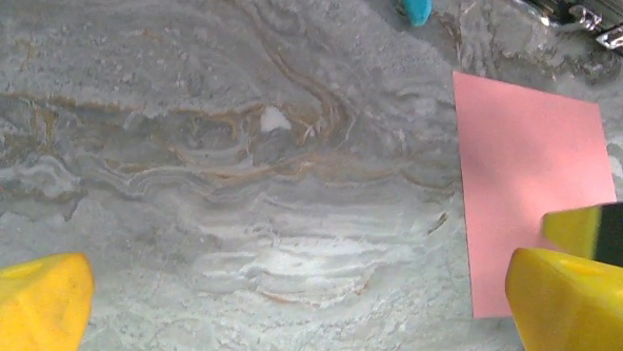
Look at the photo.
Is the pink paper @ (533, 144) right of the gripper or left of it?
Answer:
right
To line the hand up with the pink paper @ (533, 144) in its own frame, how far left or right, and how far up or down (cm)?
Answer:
right 21.7 / down 11.2
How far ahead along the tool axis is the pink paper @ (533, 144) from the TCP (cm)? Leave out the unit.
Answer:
26.2
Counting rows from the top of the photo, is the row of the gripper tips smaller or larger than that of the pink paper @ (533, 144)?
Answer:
larger
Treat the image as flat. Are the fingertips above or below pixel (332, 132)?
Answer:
below
